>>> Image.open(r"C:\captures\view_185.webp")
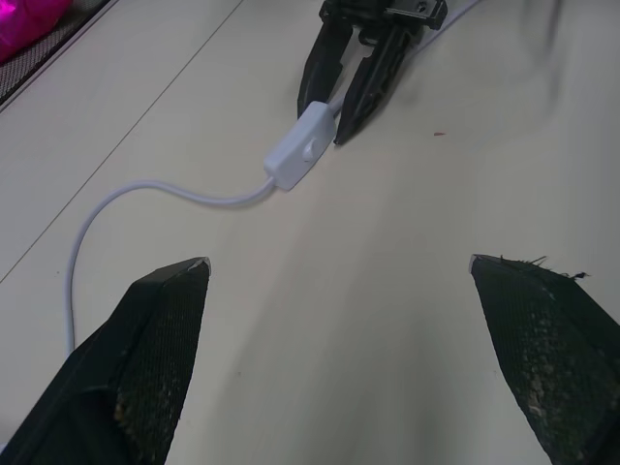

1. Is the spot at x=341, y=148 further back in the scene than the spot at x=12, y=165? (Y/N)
N
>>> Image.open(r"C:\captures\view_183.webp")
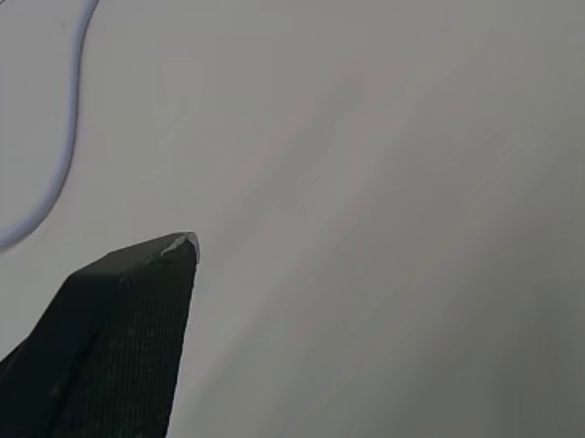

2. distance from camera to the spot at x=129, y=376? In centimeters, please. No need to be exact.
8
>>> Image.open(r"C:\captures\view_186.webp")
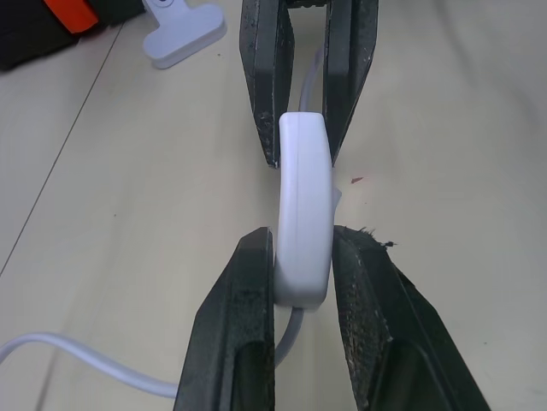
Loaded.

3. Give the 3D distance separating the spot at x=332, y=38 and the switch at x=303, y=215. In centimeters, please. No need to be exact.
6
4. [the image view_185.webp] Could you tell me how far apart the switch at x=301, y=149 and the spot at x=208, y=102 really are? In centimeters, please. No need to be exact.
12
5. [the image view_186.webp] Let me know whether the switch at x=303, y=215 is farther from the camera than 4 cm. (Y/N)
Y
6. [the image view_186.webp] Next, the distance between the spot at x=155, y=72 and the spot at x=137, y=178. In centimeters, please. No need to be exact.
11
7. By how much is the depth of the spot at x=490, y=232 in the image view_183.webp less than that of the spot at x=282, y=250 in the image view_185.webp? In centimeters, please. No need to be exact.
5
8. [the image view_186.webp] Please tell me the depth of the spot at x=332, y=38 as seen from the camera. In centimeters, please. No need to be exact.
11
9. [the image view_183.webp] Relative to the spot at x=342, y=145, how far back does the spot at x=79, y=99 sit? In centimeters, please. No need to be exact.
5
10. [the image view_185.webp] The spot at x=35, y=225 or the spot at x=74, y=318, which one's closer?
spot at x=74, y=318
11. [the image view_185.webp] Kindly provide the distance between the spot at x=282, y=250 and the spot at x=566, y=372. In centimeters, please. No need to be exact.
17
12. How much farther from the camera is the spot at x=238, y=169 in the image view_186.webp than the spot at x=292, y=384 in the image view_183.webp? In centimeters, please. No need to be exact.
5
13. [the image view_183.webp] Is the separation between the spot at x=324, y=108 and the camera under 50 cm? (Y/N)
Y
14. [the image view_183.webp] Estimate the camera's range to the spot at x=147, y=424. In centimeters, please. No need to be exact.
8
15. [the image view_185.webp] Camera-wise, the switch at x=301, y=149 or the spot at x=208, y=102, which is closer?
switch at x=301, y=149
